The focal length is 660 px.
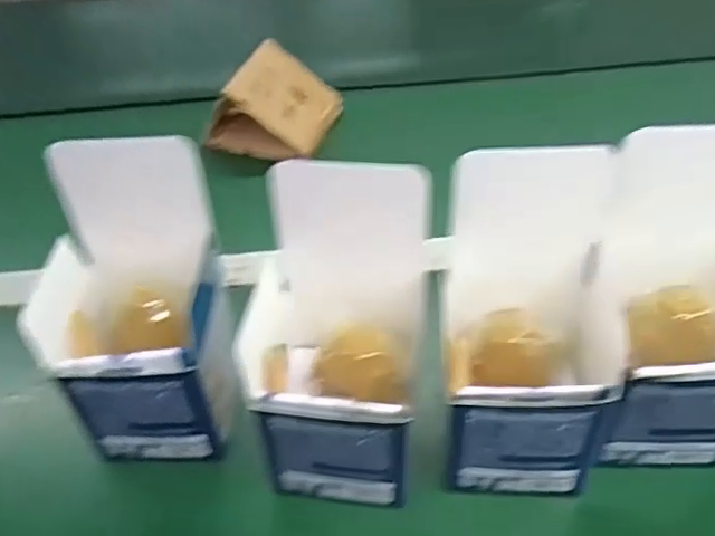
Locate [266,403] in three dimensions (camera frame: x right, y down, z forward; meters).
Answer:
(-0.046, 0.069, 0.335)

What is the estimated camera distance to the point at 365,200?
34.5 centimetres

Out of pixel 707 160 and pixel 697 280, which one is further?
pixel 697 280

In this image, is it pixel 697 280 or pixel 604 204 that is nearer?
pixel 604 204

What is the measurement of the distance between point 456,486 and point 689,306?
16.5 centimetres

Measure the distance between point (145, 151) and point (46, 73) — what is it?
37.51 inches

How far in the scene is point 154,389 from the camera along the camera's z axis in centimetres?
37.0

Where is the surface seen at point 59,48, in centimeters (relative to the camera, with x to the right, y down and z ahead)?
(-52.6, -38.8, 116.2)

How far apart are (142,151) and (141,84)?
1.040m

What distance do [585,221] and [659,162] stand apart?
46 mm

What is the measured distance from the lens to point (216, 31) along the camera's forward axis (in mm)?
1393

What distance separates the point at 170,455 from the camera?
0.409 metres

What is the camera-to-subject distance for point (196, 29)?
135.9cm

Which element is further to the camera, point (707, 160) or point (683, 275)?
point (683, 275)

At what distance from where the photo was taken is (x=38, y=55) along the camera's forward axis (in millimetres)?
1130

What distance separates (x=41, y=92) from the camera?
45.30 inches

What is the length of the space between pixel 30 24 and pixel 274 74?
2.236 feet

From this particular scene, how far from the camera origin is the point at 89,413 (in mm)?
386

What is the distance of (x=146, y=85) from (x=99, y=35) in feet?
0.423

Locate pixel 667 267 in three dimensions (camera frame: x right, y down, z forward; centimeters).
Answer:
(17.7, 0.0, 38.5)

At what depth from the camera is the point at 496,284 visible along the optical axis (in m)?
0.386
